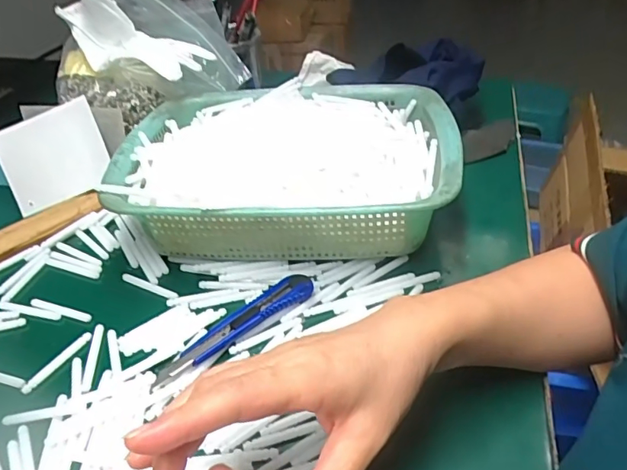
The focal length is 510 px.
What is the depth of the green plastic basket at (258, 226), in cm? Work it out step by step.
Edge pixels: (104, 174), (463, 171)
Physical size across the line of sight ≈ 34.0 cm
Size in the image = √((463 − 104)² + (174 − 171)²) = 359 px
Depth = focal length × physical size ÷ size in the image = 510 × 34.0 ÷ 359 = 48.3 cm
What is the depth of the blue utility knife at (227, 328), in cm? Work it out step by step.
Edge pixels: (152, 385), (312, 281)
Physical size across the line of sight ≈ 14.5 cm
Size in the image = √((312 − 152)² + (385 − 281)²) = 191 px
Depth = focal length × physical size ÷ size in the image = 510 × 14.5 ÷ 191 = 38.7 cm
